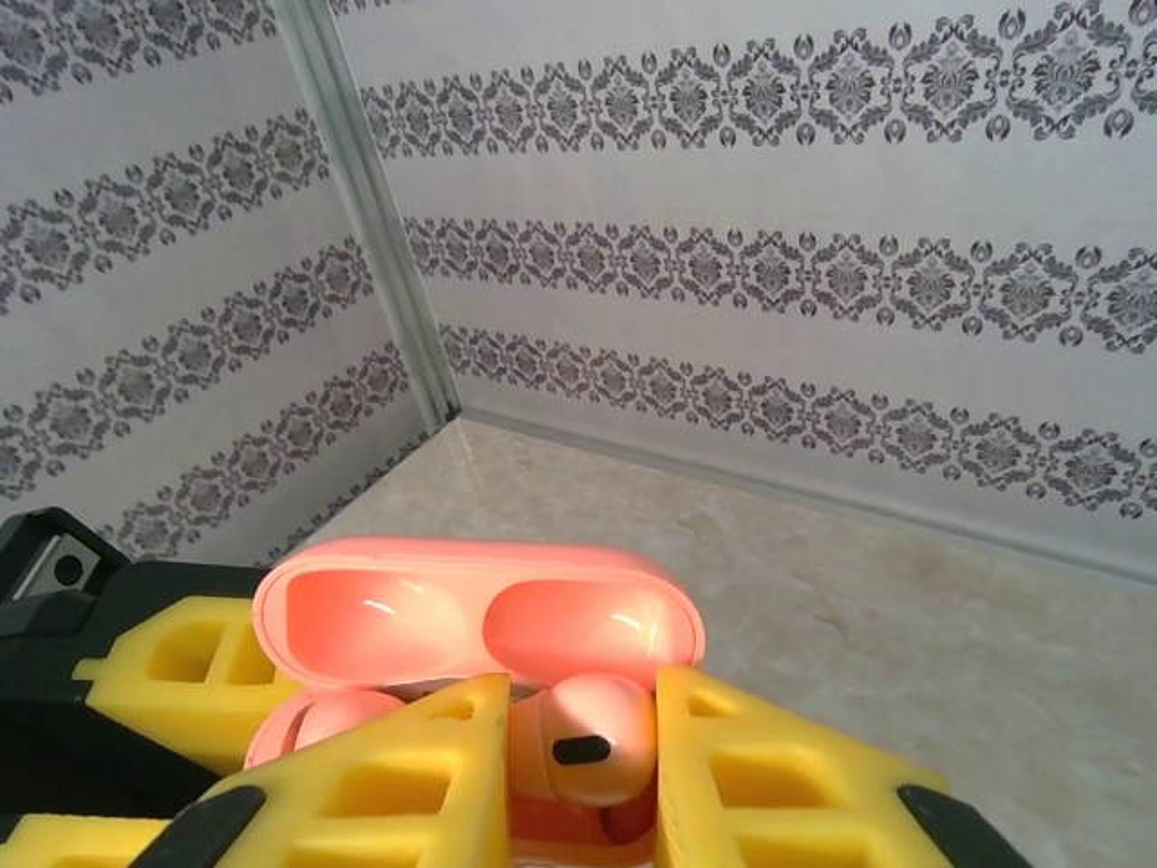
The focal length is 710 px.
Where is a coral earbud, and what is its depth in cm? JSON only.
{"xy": [584, 749], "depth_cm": 8.1}
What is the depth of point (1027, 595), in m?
0.518
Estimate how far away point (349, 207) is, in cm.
78.1
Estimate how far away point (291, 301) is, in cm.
75.5
